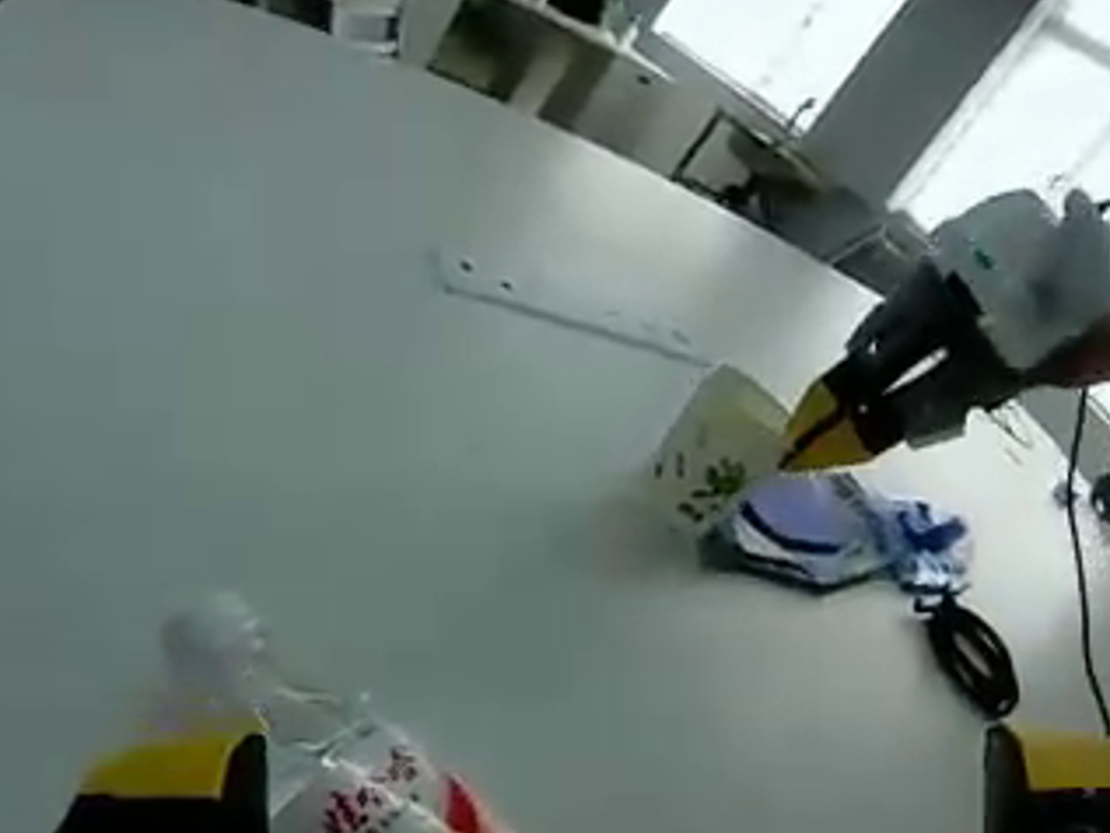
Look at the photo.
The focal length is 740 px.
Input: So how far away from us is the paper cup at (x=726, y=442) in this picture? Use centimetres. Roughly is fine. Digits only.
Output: 38
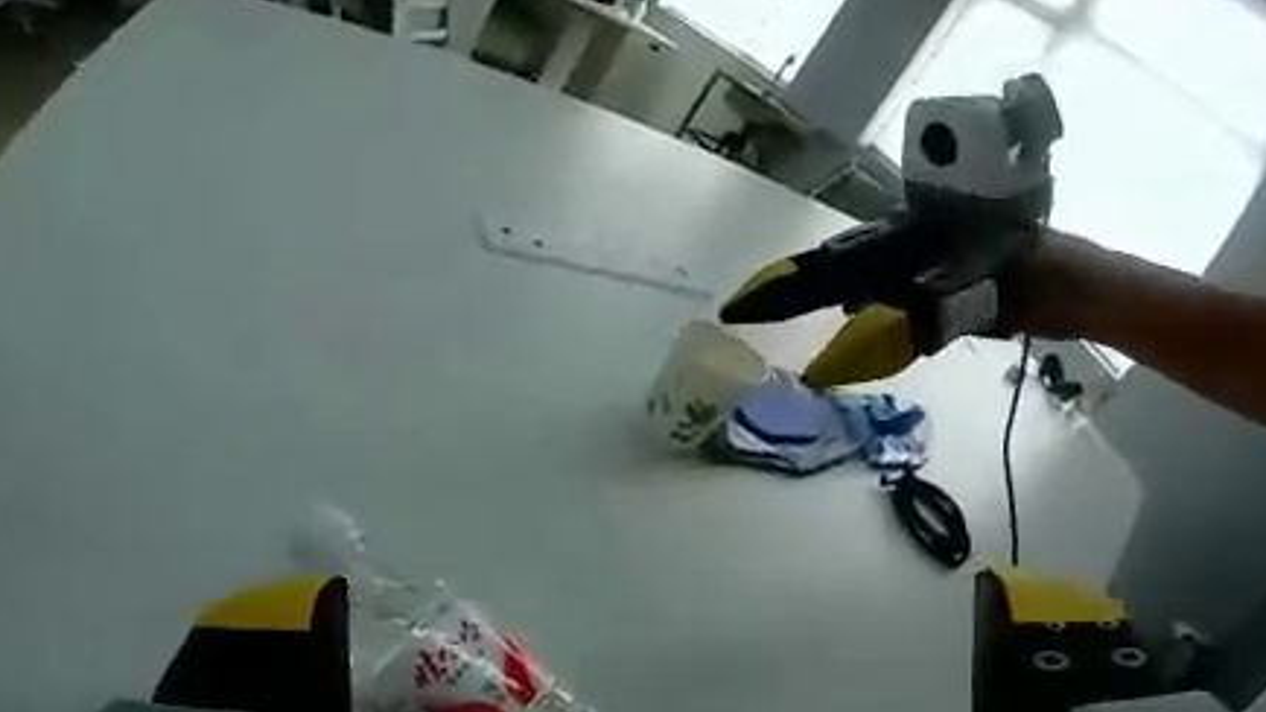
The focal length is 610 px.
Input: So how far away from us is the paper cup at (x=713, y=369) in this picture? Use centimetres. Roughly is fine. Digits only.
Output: 41
